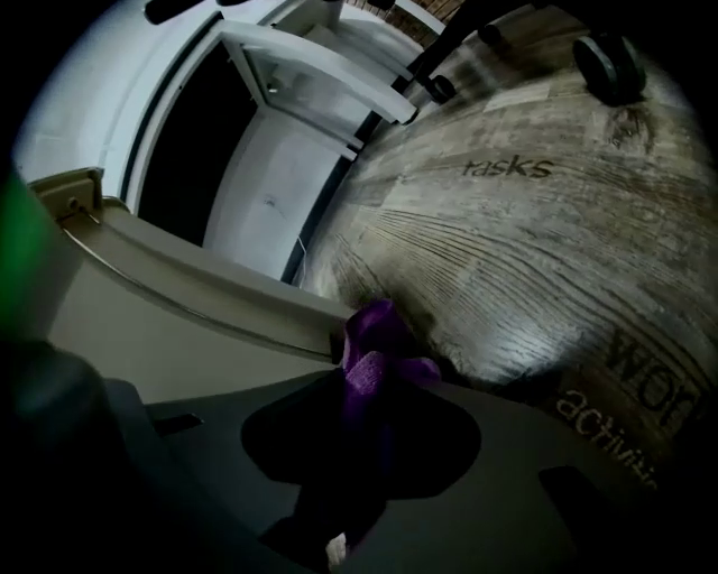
**Question:** Find the depth of the spot at (364,222). Answer in a sentence.
**Answer:** The camera is separated from the spot at (364,222) by 37.4 cm.

**Question:** Find the depth of the spot at (447,284). Answer in a sentence.
**Answer:** The camera is separated from the spot at (447,284) by 13.8 cm.

**Question:** Find the depth of the spot at (478,206). Answer in a sentence.
**Answer:** The camera is separated from the spot at (478,206) by 13.0 cm.

**Question:** Find the depth of the spot at (319,157). Answer in a sentence.
**Answer:** The camera is separated from the spot at (319,157) by 94.2 cm.

**Question:** Find the depth of the spot at (314,260). Answer in a sentence.
**Answer:** The camera is separated from the spot at (314,260) by 73.5 cm.

**Question:** Find the depth of the spot at (360,277). Answer in a sentence.
**Answer:** The camera is separated from the spot at (360,277) by 28.8 cm.

